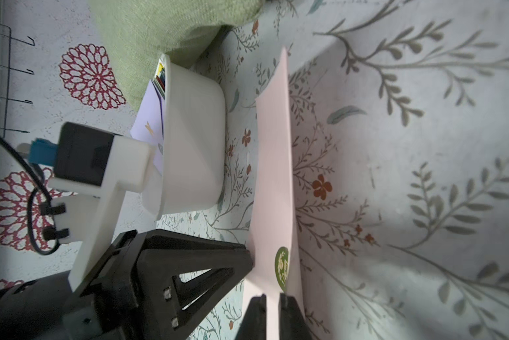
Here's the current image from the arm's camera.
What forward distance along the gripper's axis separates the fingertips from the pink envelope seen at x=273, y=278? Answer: 1.7 in from the fingertips.
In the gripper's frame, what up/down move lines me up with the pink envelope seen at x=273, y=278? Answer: It's 1.2 in down.
